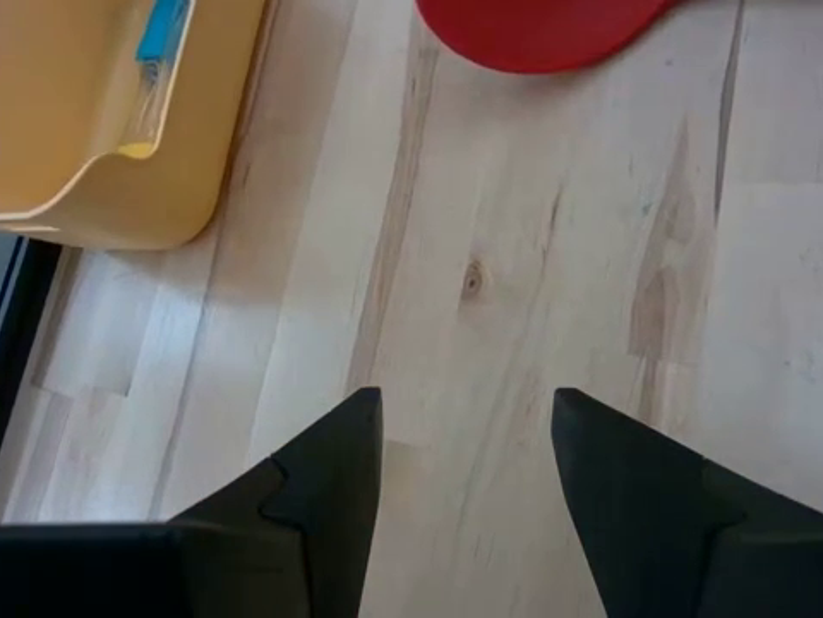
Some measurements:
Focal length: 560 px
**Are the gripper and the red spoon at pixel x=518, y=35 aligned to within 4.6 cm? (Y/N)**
N

